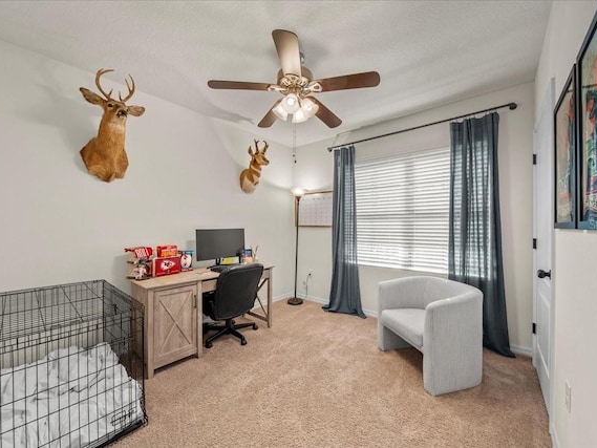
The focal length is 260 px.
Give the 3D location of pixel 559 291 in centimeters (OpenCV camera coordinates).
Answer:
(147, 38, 140)

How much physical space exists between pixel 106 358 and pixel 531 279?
373 cm

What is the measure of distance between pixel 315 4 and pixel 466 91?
1918 millimetres

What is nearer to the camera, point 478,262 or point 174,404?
point 174,404

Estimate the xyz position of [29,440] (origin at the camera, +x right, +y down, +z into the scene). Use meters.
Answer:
(-1.41, 1.14, 1.41)

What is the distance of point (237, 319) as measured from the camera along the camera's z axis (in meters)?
3.44

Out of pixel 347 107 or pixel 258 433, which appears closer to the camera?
pixel 258 433

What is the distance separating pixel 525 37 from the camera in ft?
5.99

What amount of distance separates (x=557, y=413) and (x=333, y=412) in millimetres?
1260

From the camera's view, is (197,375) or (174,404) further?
(197,375)

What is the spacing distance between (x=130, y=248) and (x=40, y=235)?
642 mm

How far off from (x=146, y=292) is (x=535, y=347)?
3.39m

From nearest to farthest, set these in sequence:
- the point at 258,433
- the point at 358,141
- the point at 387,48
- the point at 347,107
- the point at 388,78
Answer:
the point at 258,433 < the point at 387,48 < the point at 388,78 < the point at 347,107 < the point at 358,141

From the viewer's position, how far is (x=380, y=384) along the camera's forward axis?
6.62 ft

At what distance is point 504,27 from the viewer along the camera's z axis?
1.74 meters

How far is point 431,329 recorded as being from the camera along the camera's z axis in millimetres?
1863

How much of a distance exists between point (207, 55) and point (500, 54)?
235 cm

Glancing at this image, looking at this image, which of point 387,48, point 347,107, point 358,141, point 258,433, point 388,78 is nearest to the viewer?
point 258,433

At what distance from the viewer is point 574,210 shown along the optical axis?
1086 millimetres

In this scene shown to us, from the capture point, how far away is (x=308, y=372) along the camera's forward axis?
220 cm

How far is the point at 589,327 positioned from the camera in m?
0.95

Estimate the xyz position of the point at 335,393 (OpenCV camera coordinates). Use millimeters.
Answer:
(279, 1269, 1926)

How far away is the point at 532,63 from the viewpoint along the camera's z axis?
6.96 ft
